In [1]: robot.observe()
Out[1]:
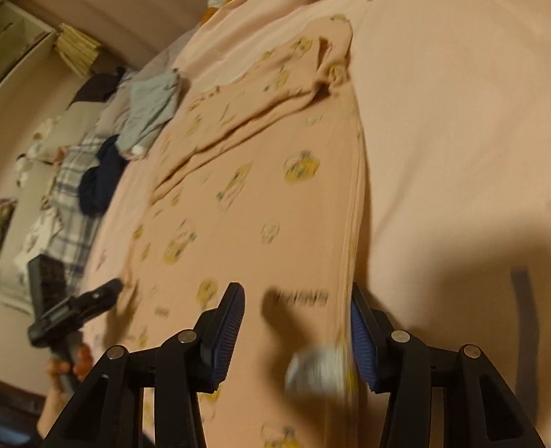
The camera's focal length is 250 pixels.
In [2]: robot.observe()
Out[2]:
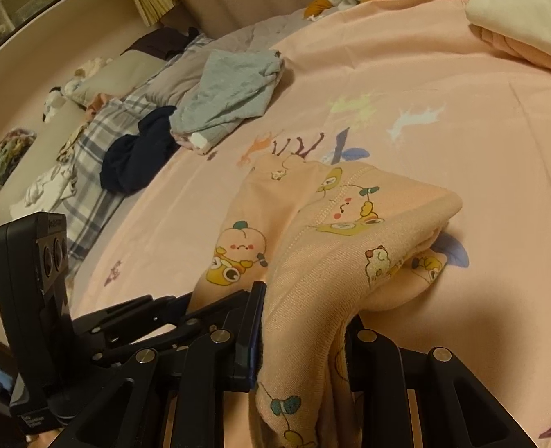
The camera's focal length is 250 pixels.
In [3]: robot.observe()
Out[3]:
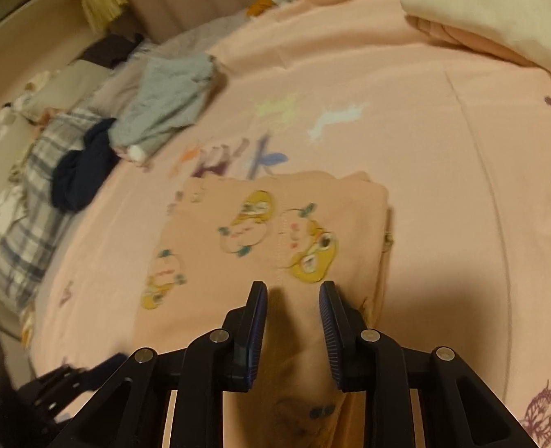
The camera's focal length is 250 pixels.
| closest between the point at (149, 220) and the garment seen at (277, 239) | The garment seen at (277, 239). |
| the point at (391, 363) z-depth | 6 cm. |
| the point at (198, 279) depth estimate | 18 cm. |
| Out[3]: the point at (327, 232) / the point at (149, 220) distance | 27 cm. |
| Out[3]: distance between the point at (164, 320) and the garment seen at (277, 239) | 11 cm. |
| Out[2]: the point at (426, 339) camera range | 11 cm. |
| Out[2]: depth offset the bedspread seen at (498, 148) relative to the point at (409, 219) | 5 cm. |
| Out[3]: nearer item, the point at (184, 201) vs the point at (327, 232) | The point at (327, 232). |
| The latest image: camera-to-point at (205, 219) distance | 21 cm. |
